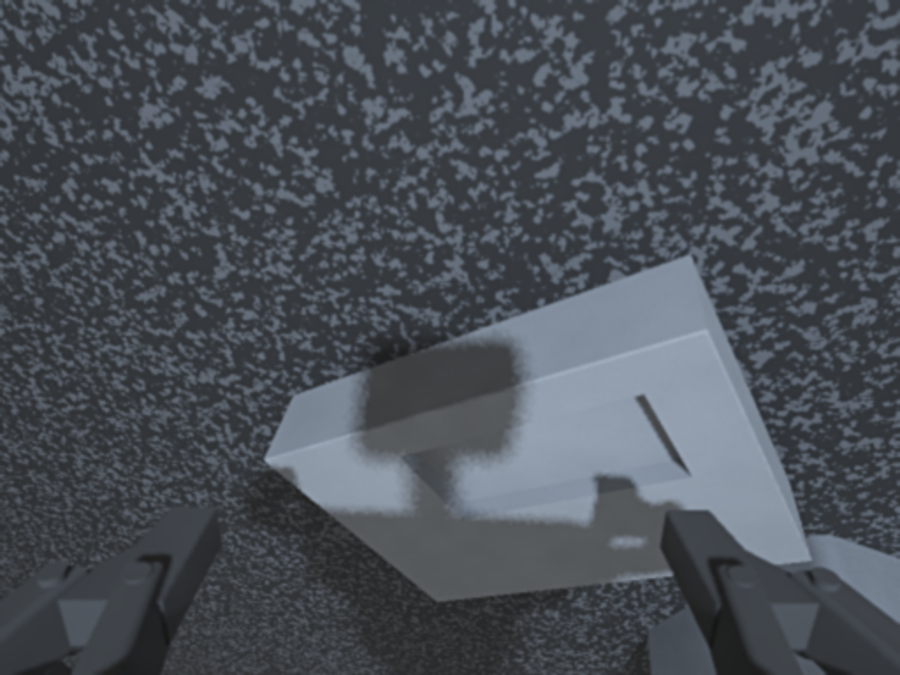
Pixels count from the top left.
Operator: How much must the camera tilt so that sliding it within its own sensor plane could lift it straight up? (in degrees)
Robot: Around 46 deg.
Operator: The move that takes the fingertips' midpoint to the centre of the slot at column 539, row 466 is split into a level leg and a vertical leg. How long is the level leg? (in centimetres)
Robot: Around 4.7 centimeters.
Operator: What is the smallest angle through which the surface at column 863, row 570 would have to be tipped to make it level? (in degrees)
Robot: Around 90 deg.
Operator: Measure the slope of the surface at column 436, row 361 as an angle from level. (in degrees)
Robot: Around 90 deg.
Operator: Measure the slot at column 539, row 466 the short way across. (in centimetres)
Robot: Around 4.0 centimeters.
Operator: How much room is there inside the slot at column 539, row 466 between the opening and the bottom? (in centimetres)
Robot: Around 0.7 centimeters.
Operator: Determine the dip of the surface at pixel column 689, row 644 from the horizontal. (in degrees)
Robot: Around 90 deg.
